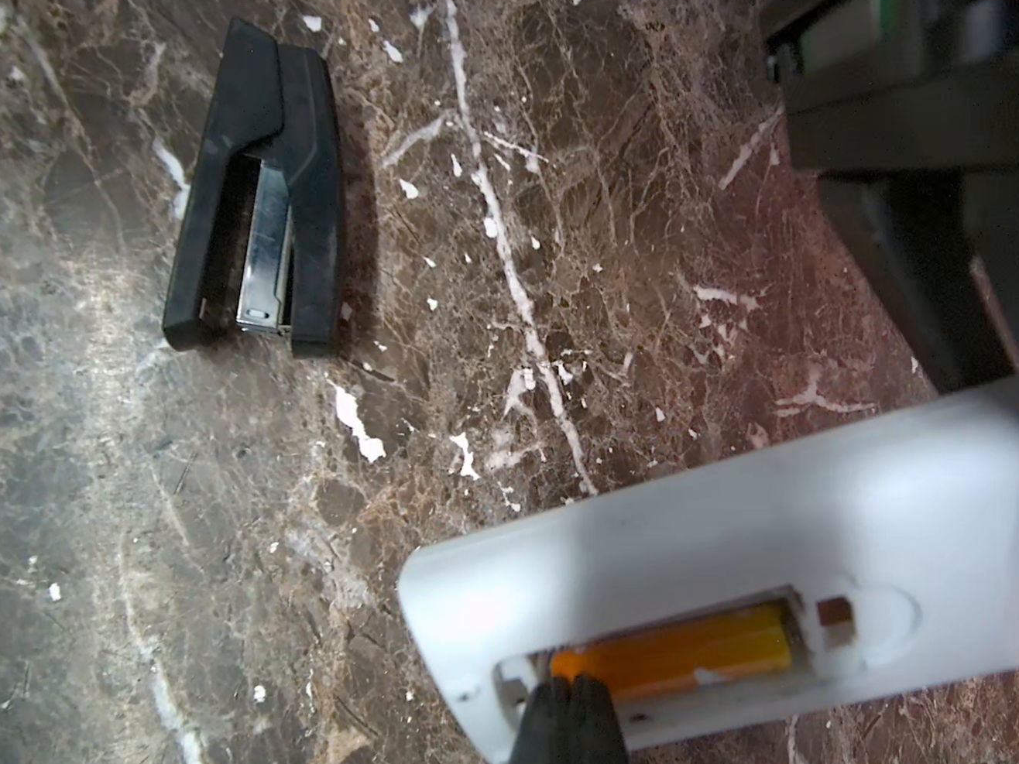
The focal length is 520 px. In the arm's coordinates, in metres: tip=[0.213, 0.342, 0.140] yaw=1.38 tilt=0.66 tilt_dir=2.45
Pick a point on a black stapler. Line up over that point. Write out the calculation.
Black stapler: pixel (267, 176)
Spot straight below the gripper: (447, 578)
Error right in the picture ~ -0.068 m
Error up in the picture ~ 0.135 m
Picture right, in the arm's axes = (cos(yaw), sin(yaw)) = (cos(1.38), sin(1.38)) = (0.190, 0.982)
Picture up, in the arm's axes = (-sin(yaw), cos(yaw)) = (-0.982, 0.190)
Move = error right * picture right + error up * picture up = -0.068 * (0.190, 0.982) + 0.135 * (-0.982, 0.190) = (-0.145, -0.041) m
Goal = tip + move = (0.213, 0.342) + (-0.145, -0.041) = (0.068, 0.301) m
Length of the move = sqrt((-0.145)**2 + (-0.041)**2) = 0.151 m
Already lined up (within 0.02 m)? 0.151 >= 0.02, so no
